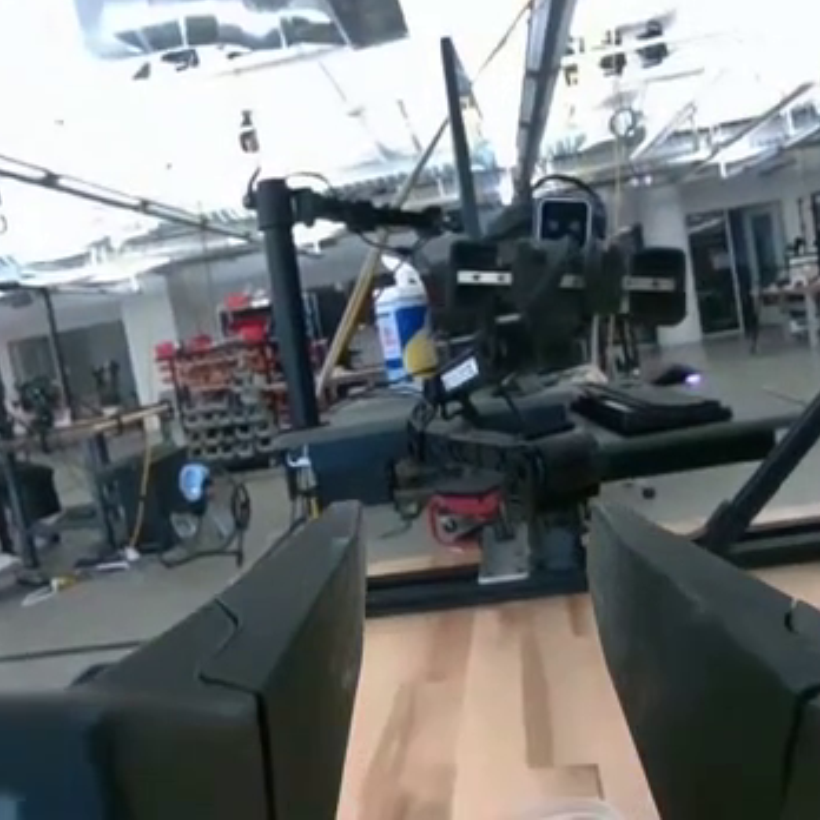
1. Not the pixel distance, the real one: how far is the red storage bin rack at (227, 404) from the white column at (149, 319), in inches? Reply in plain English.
~52.7 inches
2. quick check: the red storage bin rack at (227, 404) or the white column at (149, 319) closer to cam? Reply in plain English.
The red storage bin rack, I think.
